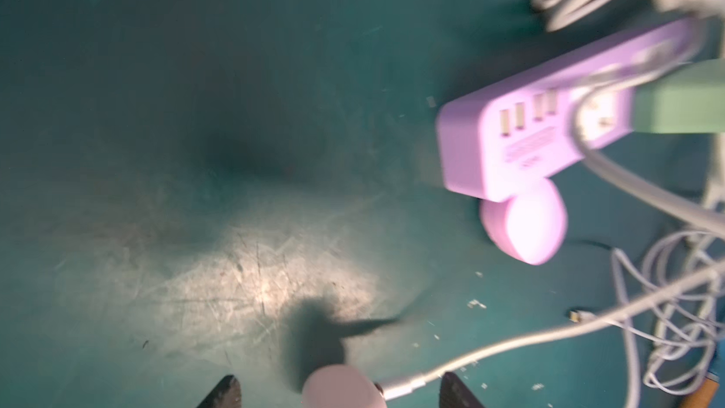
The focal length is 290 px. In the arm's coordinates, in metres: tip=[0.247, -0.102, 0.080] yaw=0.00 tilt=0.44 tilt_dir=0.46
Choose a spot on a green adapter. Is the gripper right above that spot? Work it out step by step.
Green adapter: pixel (673, 99)
Spot straight below the gripper: (289, 280)
Error right in the picture ≈ 0.189 m
Error up in the picture ≈ 0.086 m
Picture right, in the arm's axes = (cos(yaw), sin(yaw)) = (cos(0.00), sin(0.00)) = (1.000, 0.000)
Picture up, in the arm's axes = (-sin(yaw), cos(yaw)) = (0.000, 1.000)
Move = error right × picture right + error up × picture up = 0.189 × (1.000, 0.000) + 0.086 × (0.000, 1.000) = (0.189, 0.086) m
New position = tip + move = (0.247, -0.102) + (0.189, 0.086) = (0.436, -0.016) m
Distance to move = √(0.189² + 0.086²) = 0.208 m
Lined up (within 0.02 m)? 0.208 ≥ 0.02, so no
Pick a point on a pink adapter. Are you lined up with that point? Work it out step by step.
Pink adapter: pixel (505, 145)
Spot straight below the gripper: (289, 280)
Error right in the picture ≈ 0.104 m
Error up in the picture ≈ 0.065 m
Picture right, in the arm's axes = (cos(yaw), sin(yaw)) = (cos(0.00), sin(0.00)) = (1.000, 0.000)
Picture up, in the arm's axes = (-sin(yaw), cos(yaw)) = (0.000, 1.000)
Move = error right × picture right + error up × picture up = 0.104 × (1.000, 0.000) + 0.065 × (0.000, 1.000) = (0.104, 0.065) m
New position = tip + move = (0.247, -0.102) + (0.104, 0.065) = (0.351, -0.037) m
Distance to move = √(0.104² + 0.065²) = 0.123 m
Lined up (within 0.02 m)? 0.123 ≥ 0.02, so no
